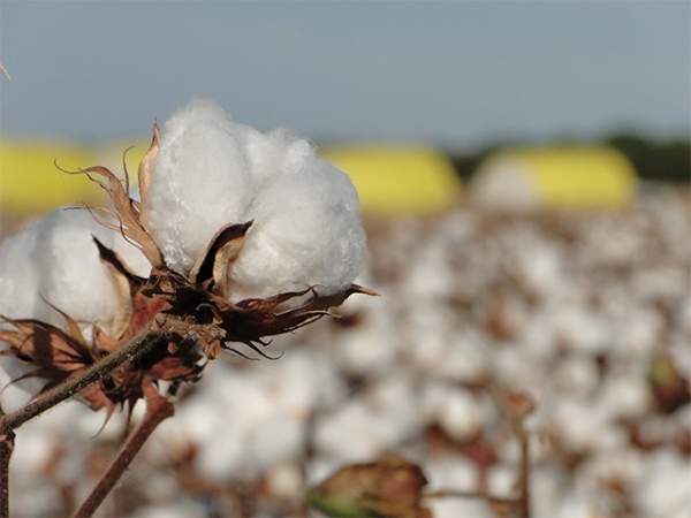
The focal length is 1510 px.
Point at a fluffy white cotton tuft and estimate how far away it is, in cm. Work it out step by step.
Pixel: (257, 192)
Endpoints: (158, 153), (361, 264)
Size in pixels = √((361 − 158)² + (264 − 153)²) = 231 px
Physical size ≈ 7.5 cm
Distance from the camera = focal length × physical size / size in pixels = 1510 × 7.5 / 231 = 49.0 cm
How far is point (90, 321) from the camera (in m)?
0.50
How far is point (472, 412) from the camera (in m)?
0.61
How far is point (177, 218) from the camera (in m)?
0.49
